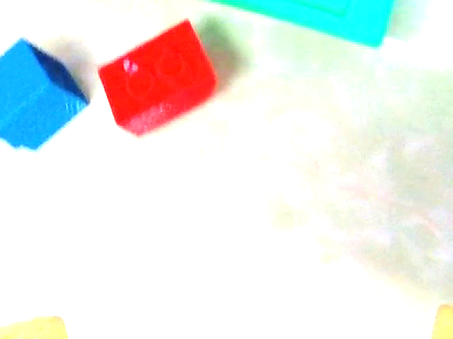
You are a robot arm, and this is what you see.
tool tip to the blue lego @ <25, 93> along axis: 127 mm
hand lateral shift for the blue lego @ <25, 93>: left by 99 mm
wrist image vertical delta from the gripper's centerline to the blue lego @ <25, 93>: up by 12 mm
